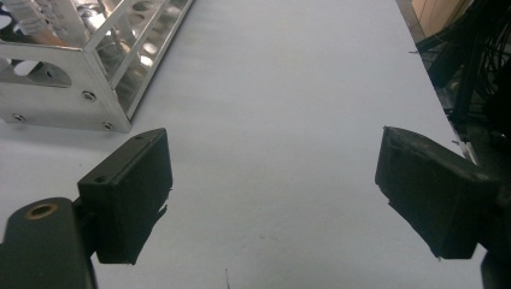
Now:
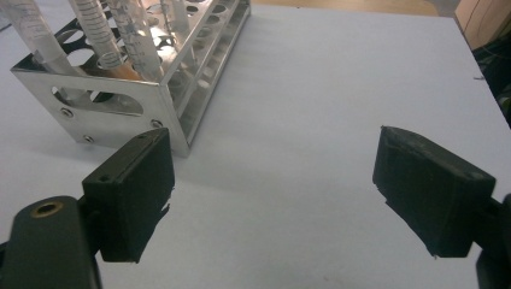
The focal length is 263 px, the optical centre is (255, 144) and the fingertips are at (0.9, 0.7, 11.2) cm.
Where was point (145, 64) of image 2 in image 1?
[66, 29]
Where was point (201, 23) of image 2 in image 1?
out of view
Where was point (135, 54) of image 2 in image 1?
[53, 17]
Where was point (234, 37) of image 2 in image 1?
[180, 15]
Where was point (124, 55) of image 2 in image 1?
[47, 22]
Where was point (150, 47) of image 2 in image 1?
[70, 10]
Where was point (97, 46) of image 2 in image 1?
[15, 12]
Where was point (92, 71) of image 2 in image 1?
[8, 37]
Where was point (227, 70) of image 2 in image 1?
[173, 48]
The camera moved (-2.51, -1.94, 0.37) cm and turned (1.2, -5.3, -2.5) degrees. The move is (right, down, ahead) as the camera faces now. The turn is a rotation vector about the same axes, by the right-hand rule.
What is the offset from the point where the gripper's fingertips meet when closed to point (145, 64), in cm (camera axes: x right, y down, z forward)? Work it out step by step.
Same point in image 1: (66, 29)
Lens distortion: small
With the camera's turn undone = (66, 29) rotated by (-1.2, 5.3, 2.5) degrees = (107, 35)
Disparity in x = 107 - 145 = -38 px
Pixels from centre = 107 - 255 = -148 px
Depth = (focal length * move right - pixels from centre * move ahead) / disparity = (263 * (-2.51) - (-148) * 0.37) / (-38) = (-660.13 - (-54.76)) / (-38) = -605.37 / (-38) = 15.9 cm
Right of the camera = (x - centre x) * depth / focal length = (145 - 255) * 15.9 / 263 = -6.7 cm
Down from the camera = (y - centre y) * depth / focal length = (64 - 144) * 15.9 / 263 = -4.8 cm
Offset = (right, down, depth) - fingertips = (-6.7, -4.8, 15.9) - (0.9, 0.7, 11.2) = (-7.6, -5.5, 4.7) cm
Would the fingertips close on that exact spot? no
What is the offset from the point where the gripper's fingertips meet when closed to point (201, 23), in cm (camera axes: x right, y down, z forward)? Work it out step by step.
Same point in image 1: out of view, so can't triangulate
Depth ~ 19.9 cm
Right of the camera = (x - centre x) * depth / focal length = (201 - 255) * 19.9 / 263 = -4.1 cm
Down from the camera = (y - centre y) * depth / focal length = (23 - 144) * 19.9 / 263 = -9.2 cm
Offset = (right, down, depth) - fingertips = (-4.1, -9.2, 19.9) - (0.9, 0.7, 11.2) = (-5.0, -9.9, 8.7) cm
Would the fingertips close on that exact spot? no
